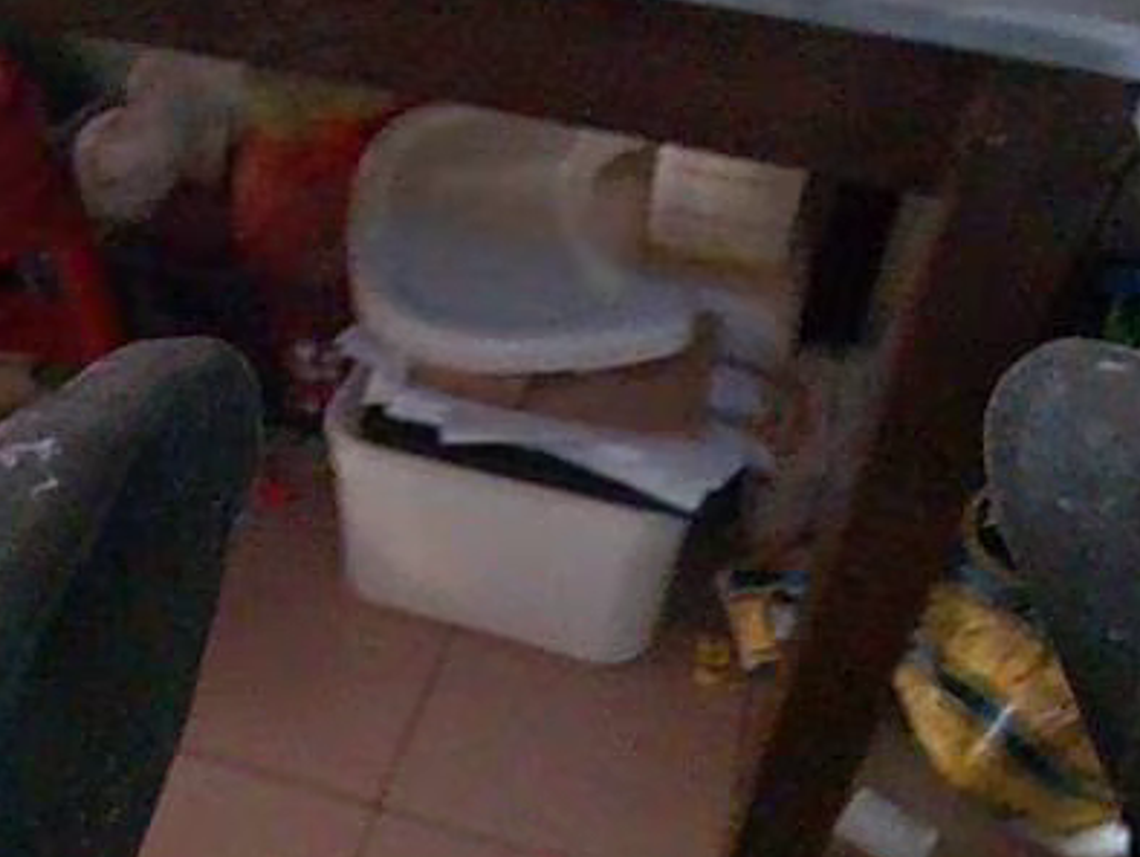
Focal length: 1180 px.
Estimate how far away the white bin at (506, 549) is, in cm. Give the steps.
True size: about 28.5 cm
Opposite edges: (337, 471), (655, 619)
Size in the image = sqrt((655 - 337)^2 + (619 - 471)^2) = 351 px
Depth = focal length * true size / size in the image = 1180 * 28.5 / 351 = 95.8 cm
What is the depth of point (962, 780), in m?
0.822
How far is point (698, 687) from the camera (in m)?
0.990
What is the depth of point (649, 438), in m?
0.886
